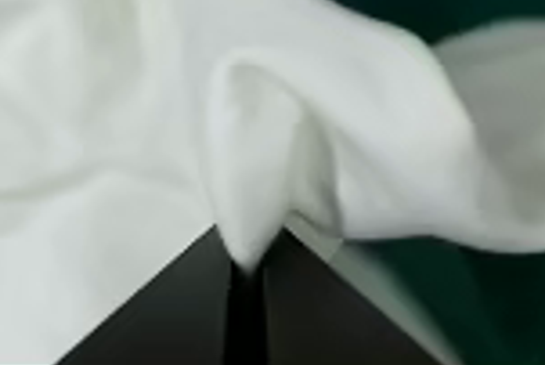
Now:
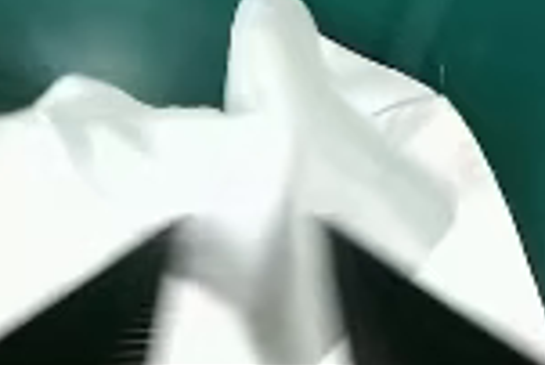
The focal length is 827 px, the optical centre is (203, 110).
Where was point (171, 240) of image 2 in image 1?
on the gripper
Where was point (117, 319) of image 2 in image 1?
on the gripper
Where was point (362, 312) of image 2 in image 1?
on the gripper
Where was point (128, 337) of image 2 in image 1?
on the gripper
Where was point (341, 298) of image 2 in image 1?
on the gripper
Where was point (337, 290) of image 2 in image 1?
on the gripper
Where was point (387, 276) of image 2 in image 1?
on the gripper
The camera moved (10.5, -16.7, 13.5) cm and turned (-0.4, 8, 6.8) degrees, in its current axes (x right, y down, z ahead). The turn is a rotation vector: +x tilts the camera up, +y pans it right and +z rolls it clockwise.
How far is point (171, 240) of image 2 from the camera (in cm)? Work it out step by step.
In image 1: it moves with the camera, so can't triangulate
Depth ≈ 15.5 cm
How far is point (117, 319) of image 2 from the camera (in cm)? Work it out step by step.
In image 1: it moves with the camera, so can't triangulate
Depth ≈ 11.9 cm
